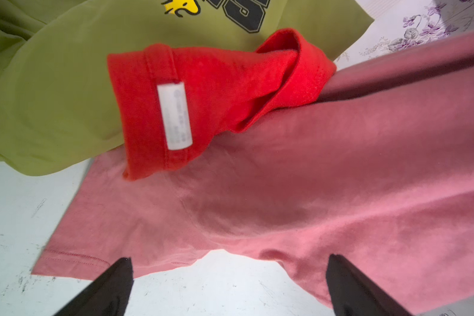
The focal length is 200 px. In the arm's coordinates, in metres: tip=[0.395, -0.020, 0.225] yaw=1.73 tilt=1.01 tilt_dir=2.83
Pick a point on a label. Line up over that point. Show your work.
Label: at (170, 91)
Where the gripper would land: (135, 252)
Error right in the image ~ -0.036 m (measured in the arm's xy plane; from this camera angle, the point appears right of the landing spot)
Error up in the image ~ 0.081 m
Image right, in the arm's axes = (cos(yaw), sin(yaw)) = (cos(1.73), sin(1.73)) = (-0.159, 0.987)
Image up, in the arm's axes = (-sin(yaw), cos(yaw)) = (-0.987, -0.159)
Move = error right * image right + error up * image up = -0.036 * (-0.159, 0.987) + 0.081 * (-0.987, -0.159) = (-0.074, -0.048) m
New position = tip + move = (0.395, -0.020) + (-0.074, -0.048) = (0.321, -0.068) m
Distance to move = sqrt((-0.074)**2 + (-0.048)**2) = 0.088 m
Lined up to begin with (within 0.02 m)? 0.088 >= 0.02, so no
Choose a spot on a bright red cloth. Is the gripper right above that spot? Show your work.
Bright red cloth: at (228, 86)
Where the gripper would land: (135, 252)
Error right in the image ~ -0.007 m (measured in the arm's xy plane; from this camera angle, the point appears right of the landing spot)
Error up in the image ~ 0.091 m
Image right, in the arm's axes = (cos(yaw), sin(yaw)) = (cos(1.73), sin(1.73)) = (-0.159, 0.987)
Image up, in the arm's axes = (-sin(yaw), cos(yaw)) = (-0.987, -0.159)
Move = error right * image right + error up * image up = -0.007 * (-0.159, 0.987) + 0.091 * (-0.987, -0.159) = (-0.089, -0.021) m
New position = tip + move = (0.395, -0.020) + (-0.089, -0.021) = (0.306, -0.041) m
Distance to move = sqrt((-0.089)**2 + (-0.021)**2) = 0.091 m
Lined up (within 0.02 m)? 0.091 >= 0.02, so no
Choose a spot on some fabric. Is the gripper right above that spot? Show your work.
Fabric: at (43, 116)
Where the gripper would land: (135, 252)
Error right in the image ~ -0.102 m
Error up in the image ~ 0.099 m
Image right, in the arm's axes = (cos(yaw), sin(yaw)) = (cos(1.73), sin(1.73)) = (-0.159, 0.987)
Image up, in the arm's axes = (-sin(yaw), cos(yaw)) = (-0.987, -0.159)
Move = error right * image right + error up * image up = -0.102 * (-0.159, 0.987) + 0.099 * (-0.987, -0.159) = (-0.081, -0.116) m
New position = tip + move = (0.395, -0.020) + (-0.081, -0.116) = (0.314, -0.136) m
Distance to move = sqrt((-0.081)**2 + (-0.116)**2) = 0.141 m
Lined up (within 0.02 m)? 0.141 >= 0.02, so no
